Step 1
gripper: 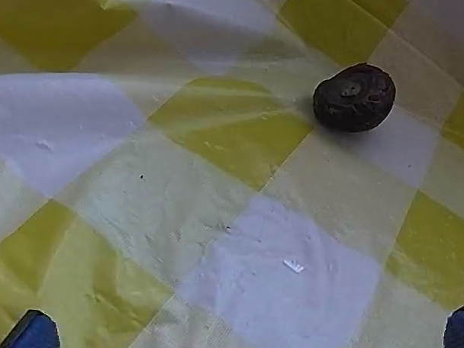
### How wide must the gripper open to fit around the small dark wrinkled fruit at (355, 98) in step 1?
4.3 cm

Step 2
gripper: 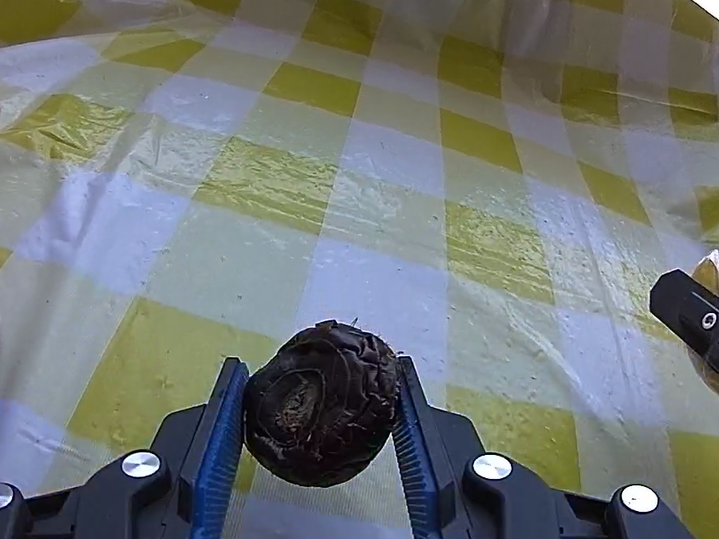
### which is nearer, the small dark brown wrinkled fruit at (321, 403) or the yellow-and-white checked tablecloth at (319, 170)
the small dark brown wrinkled fruit

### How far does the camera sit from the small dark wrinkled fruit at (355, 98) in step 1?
21.6 cm

